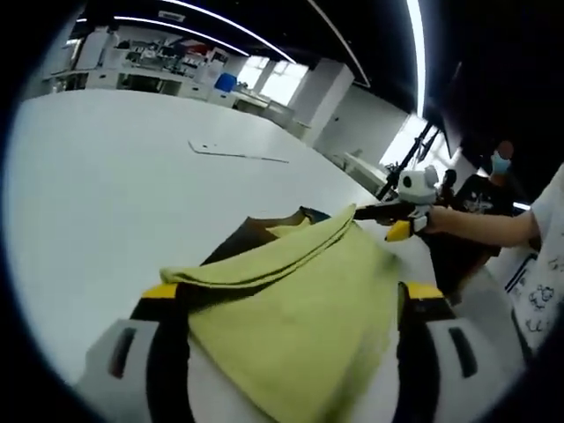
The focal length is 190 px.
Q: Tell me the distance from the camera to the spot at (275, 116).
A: roughly 2545 mm
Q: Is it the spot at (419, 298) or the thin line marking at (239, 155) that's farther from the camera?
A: the thin line marking at (239, 155)
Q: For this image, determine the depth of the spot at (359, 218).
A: roughly 376 mm
